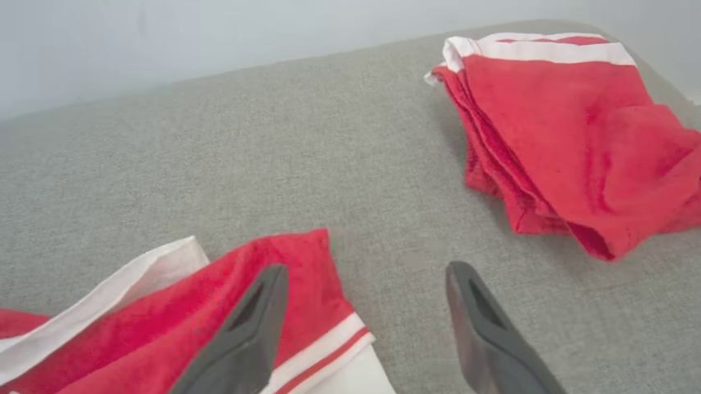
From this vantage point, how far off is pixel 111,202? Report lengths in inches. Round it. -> Maybe 11 inches.
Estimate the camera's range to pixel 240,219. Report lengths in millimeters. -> Roughly 248 millimeters from the viewpoint.
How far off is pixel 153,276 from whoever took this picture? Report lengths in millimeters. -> Its depth is about 189 millimeters.
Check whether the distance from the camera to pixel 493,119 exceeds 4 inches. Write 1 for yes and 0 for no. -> 1
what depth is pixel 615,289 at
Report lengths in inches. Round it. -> Approximately 8 inches.
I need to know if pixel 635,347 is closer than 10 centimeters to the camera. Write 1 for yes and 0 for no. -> 0
